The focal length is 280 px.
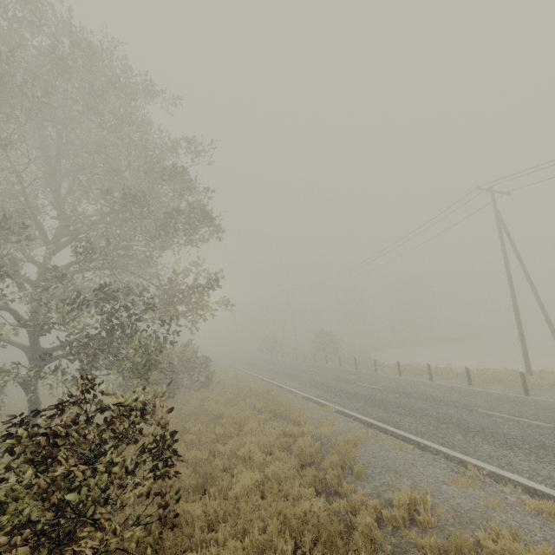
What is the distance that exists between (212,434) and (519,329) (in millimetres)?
18434

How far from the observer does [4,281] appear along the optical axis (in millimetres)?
8703

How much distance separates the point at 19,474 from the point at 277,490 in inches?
192

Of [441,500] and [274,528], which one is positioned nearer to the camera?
[274,528]

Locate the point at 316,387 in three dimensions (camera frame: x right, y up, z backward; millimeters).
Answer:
(2384, -6776, -17141)

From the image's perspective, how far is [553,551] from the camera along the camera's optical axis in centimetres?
433

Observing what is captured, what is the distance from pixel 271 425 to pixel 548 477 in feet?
25.2

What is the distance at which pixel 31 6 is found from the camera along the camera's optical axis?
419 inches

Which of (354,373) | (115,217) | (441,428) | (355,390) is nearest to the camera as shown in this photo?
(441,428)

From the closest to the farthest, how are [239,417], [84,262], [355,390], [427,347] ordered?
1. [84,262]
2. [239,417]
3. [355,390]
4. [427,347]

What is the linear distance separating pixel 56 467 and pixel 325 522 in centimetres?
437

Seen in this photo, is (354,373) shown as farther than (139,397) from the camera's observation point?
Yes

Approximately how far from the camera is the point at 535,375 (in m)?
15.9

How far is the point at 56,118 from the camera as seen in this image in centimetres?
1201

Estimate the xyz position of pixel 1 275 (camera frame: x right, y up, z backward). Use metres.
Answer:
(-8.53, 0.07, -8.57)

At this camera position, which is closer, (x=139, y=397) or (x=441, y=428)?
(x=139, y=397)

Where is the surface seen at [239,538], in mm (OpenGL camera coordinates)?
(-694, -4794, -5105)

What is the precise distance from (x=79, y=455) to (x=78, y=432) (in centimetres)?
48

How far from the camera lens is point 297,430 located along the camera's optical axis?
9680 millimetres

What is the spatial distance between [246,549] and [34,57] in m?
17.0

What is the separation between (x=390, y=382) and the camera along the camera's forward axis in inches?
648

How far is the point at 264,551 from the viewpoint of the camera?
482 cm
